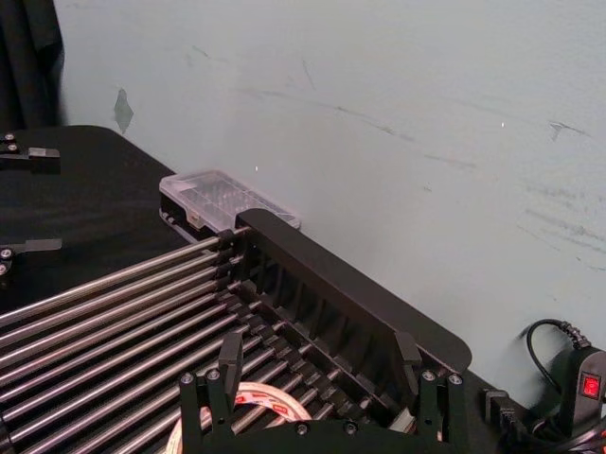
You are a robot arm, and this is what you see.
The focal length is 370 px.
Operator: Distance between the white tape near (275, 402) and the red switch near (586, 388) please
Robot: Approximately 20.8cm
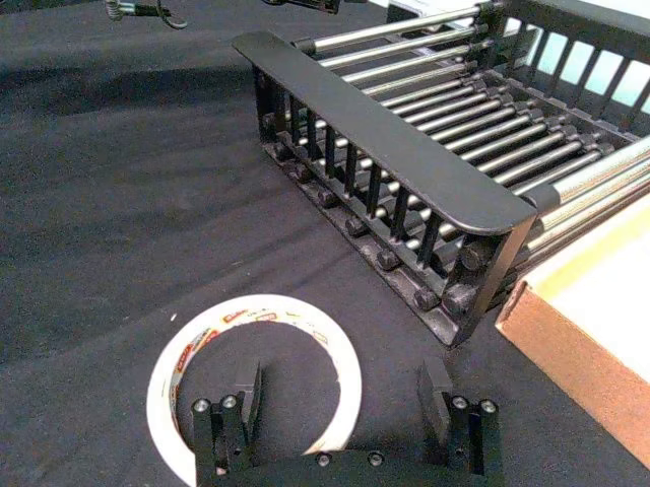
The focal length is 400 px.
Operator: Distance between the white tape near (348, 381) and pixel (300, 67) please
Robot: Approximately 17.1cm
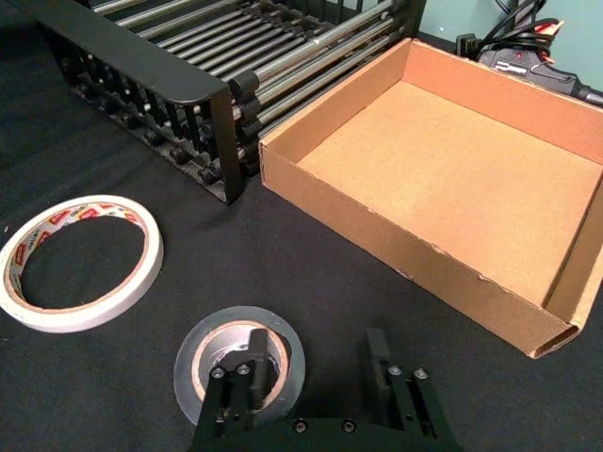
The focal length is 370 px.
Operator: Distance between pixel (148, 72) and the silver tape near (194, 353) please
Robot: Approximately 15.1cm
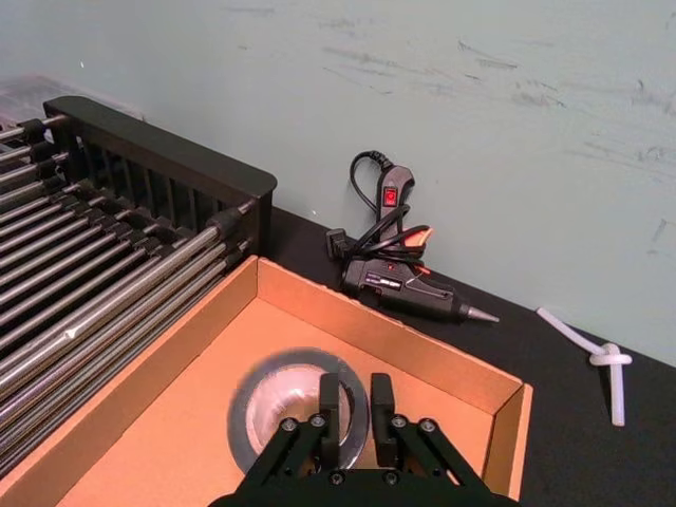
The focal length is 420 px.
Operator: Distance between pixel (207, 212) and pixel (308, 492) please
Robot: Approximately 24.7cm
